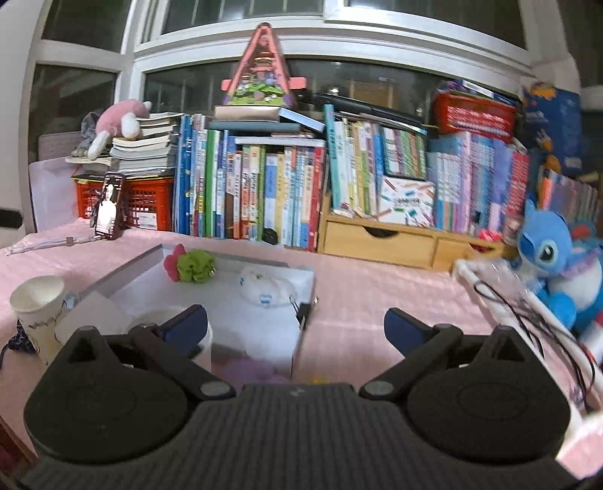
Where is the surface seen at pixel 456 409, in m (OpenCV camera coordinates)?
(0.033, 0.035, 0.044)

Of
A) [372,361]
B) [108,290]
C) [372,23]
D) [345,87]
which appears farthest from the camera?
[345,87]

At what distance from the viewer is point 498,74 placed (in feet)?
1.744

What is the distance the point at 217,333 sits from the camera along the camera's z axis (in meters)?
0.311

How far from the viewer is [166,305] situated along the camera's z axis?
352 millimetres

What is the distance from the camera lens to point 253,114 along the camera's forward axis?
58.3 centimetres

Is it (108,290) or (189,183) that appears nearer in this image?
(108,290)

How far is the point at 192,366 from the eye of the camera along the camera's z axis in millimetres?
63

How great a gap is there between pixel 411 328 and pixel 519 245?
51.5cm

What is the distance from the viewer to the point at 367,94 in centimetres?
73.4

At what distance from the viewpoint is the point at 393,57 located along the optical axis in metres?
0.598

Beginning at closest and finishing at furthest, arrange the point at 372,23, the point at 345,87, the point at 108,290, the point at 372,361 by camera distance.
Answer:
the point at 372,361, the point at 108,290, the point at 372,23, the point at 345,87

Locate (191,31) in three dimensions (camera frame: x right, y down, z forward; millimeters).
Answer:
(-340, -664, 659)

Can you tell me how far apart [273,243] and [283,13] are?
2.437ft

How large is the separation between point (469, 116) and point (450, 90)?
0.242 ft

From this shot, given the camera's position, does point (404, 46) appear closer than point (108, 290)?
No

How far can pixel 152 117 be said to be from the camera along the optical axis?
1.989 ft

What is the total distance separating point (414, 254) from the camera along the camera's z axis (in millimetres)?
552

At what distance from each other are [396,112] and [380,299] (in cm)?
42.4

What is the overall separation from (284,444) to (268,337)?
28.1cm

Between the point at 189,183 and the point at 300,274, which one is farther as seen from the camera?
the point at 189,183

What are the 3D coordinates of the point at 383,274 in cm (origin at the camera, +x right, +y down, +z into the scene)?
(16.2, 6.5, 51.7)

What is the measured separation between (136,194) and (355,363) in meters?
0.622
